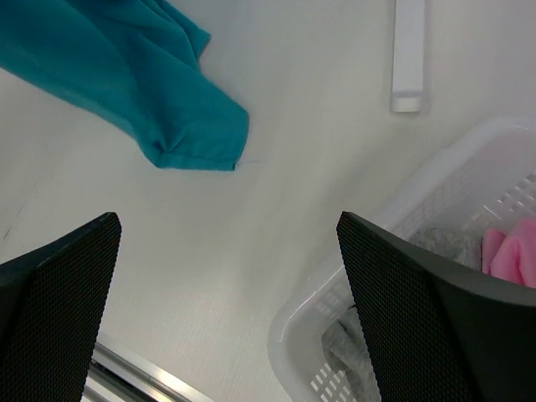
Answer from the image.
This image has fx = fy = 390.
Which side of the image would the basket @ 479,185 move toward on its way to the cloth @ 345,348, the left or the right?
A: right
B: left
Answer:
B
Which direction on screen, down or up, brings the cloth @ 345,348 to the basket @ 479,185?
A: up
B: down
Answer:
A
